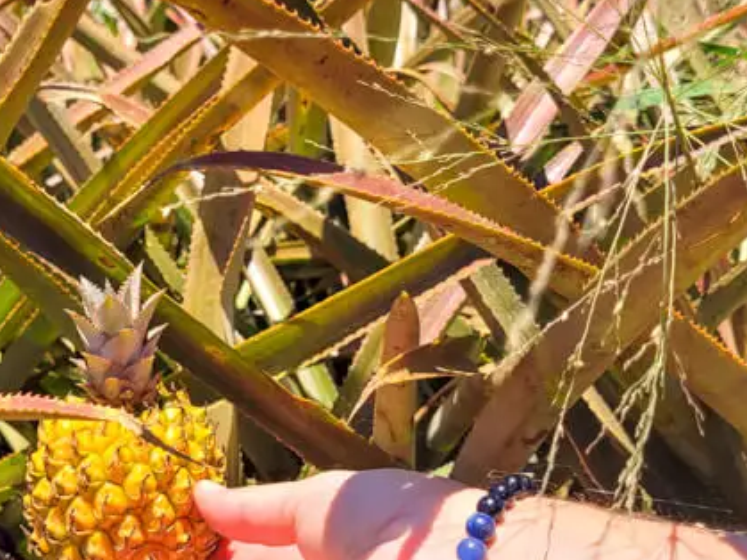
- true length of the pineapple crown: 0.045 m.
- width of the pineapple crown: 0.028 m.
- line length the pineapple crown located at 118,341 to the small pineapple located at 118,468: 0.048 m.
